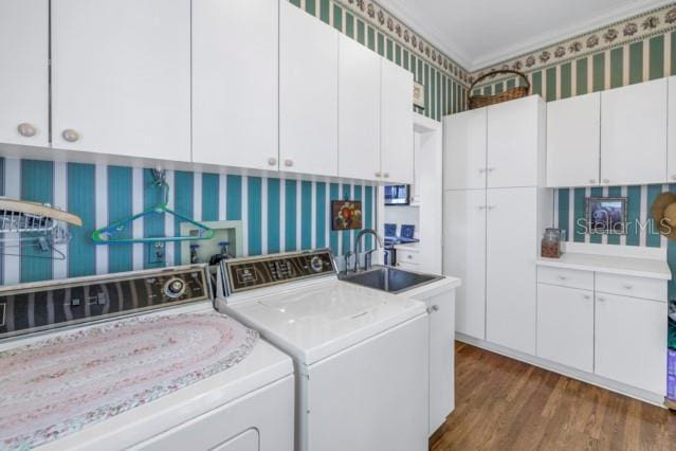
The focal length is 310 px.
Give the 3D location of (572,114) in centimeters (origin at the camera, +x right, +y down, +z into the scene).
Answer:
(195, -92, 256)

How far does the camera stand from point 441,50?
9.80 feet

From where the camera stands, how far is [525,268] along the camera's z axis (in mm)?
2617

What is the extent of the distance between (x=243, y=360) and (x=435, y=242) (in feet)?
8.31

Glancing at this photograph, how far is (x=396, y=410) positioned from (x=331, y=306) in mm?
475

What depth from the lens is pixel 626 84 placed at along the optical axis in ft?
8.36

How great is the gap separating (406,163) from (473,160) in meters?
1.19

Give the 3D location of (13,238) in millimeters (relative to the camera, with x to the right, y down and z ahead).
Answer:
(-1131, 46, 1069)

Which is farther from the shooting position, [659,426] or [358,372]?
[659,426]

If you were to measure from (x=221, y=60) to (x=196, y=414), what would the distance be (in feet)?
3.84

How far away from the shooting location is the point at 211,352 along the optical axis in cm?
89

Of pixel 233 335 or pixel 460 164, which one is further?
pixel 460 164

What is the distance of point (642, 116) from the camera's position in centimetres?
226

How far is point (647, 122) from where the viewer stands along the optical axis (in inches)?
88.3

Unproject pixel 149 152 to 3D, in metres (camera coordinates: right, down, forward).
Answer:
(-0.63, -0.24, 1.03)

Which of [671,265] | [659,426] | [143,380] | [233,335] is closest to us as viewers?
[143,380]

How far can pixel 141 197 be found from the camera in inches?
52.0

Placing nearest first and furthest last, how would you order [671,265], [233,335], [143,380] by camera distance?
[143,380] → [233,335] → [671,265]

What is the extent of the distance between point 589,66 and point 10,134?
3824 millimetres

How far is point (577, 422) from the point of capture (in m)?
1.93

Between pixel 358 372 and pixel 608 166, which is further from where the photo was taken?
pixel 608 166

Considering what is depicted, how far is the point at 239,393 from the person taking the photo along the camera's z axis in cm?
76

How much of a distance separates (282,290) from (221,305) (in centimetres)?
31
